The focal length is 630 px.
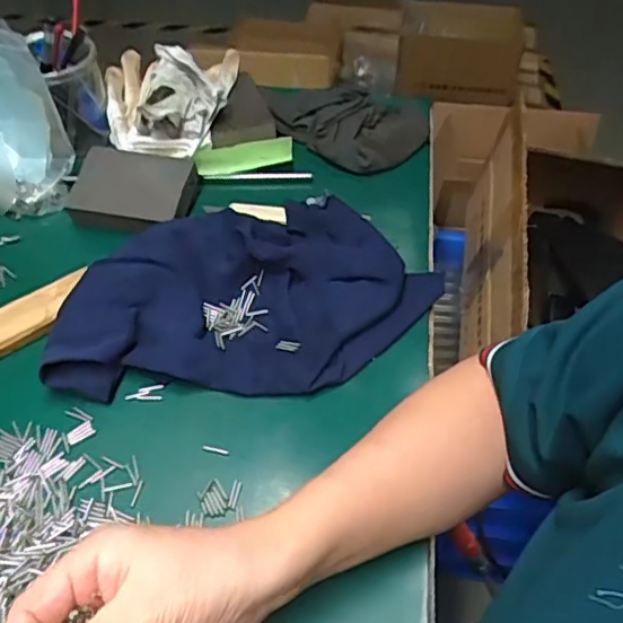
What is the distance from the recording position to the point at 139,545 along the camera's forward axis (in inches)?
10.97

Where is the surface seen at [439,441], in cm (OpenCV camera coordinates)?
(7.1, 7.2, 34.8)

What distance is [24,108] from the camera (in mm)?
548

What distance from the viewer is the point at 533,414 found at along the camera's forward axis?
1.032 feet

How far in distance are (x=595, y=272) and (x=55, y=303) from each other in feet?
2.090

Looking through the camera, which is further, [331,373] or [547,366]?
[331,373]

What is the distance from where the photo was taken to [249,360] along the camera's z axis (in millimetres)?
451

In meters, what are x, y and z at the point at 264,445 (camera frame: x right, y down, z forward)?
(-0.031, 0.089, 0.417)

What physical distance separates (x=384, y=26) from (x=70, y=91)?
5.648 ft

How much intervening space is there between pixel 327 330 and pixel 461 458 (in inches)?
5.86

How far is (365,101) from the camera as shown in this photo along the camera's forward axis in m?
0.643

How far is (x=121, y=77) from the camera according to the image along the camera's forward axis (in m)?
0.639

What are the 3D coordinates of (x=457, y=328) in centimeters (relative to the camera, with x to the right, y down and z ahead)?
(19.1, 2.3, 81.9)

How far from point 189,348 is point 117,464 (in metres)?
0.095

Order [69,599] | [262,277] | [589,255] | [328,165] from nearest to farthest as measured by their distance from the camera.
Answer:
[69,599] → [262,277] → [328,165] → [589,255]

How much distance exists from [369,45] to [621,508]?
7.758 feet

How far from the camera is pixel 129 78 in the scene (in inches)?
25.22

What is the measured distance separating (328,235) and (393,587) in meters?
0.282

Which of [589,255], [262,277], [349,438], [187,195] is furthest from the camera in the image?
[589,255]

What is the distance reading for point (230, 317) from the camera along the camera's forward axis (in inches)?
18.98

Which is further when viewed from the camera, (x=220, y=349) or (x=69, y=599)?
(x=220, y=349)

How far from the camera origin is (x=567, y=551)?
0.262 m
